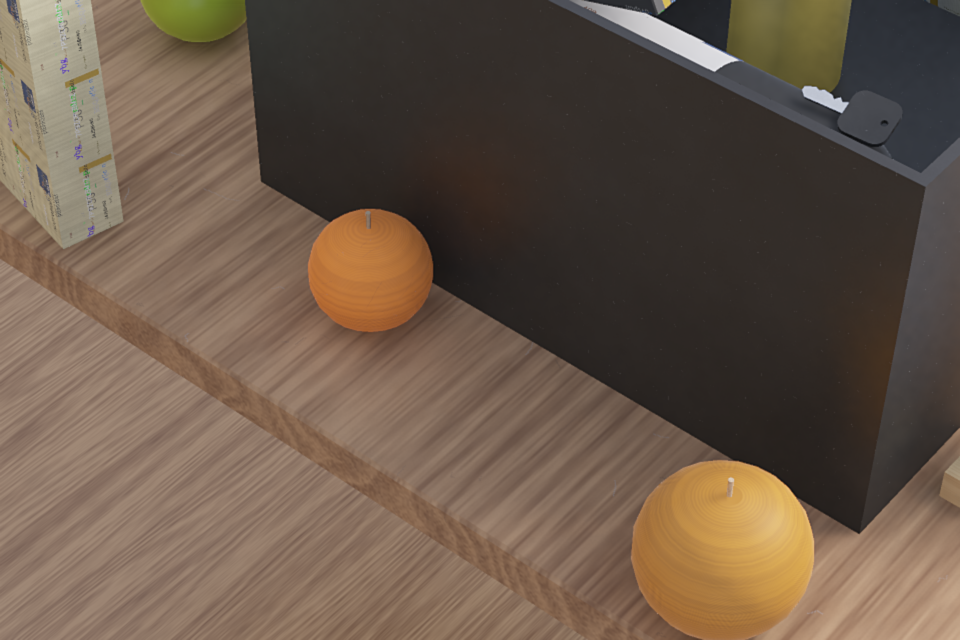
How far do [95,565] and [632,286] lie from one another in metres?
0.96

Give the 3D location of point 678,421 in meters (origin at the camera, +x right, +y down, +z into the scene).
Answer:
(0.099, 0.051, 1.097)

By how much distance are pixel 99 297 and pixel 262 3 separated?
182 mm

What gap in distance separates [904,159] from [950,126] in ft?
0.14

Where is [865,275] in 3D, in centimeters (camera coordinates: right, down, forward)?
(16.7, -1.9, 95.0)

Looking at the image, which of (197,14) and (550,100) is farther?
(197,14)

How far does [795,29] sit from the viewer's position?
124.3 cm

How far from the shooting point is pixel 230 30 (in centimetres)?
131.0

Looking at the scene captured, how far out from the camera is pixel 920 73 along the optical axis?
1.30 metres

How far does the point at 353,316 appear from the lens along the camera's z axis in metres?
1.12

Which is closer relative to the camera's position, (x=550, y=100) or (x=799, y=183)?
(x=799, y=183)

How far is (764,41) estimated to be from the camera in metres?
1.25

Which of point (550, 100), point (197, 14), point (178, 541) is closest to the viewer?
point (550, 100)

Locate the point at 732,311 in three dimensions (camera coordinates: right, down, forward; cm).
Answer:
(11.8, -0.4, 102.3)

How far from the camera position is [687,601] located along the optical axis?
3.160 ft

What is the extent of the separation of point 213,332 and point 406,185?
0.418ft

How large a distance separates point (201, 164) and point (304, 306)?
0.13 m

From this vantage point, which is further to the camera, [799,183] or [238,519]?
[238,519]

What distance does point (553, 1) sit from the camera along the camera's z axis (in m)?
0.99

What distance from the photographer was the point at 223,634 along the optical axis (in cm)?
184.7

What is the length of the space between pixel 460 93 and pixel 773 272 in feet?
0.61

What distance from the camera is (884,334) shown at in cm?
96.2

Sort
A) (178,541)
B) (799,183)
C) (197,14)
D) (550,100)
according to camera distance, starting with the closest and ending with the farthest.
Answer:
(799,183) < (550,100) < (197,14) < (178,541)
